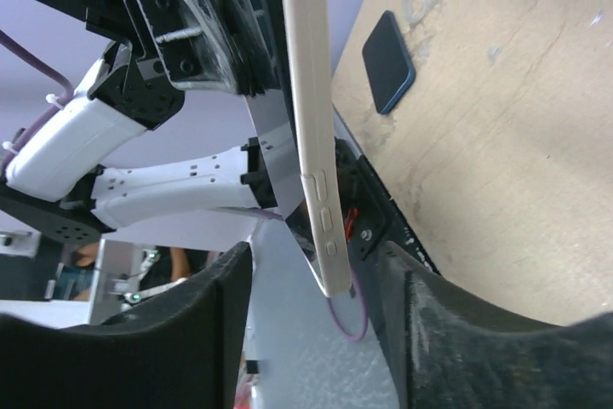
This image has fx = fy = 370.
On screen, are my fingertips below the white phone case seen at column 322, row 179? yes
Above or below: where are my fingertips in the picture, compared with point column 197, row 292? above
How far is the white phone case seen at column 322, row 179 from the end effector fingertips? 4.4 centimeters
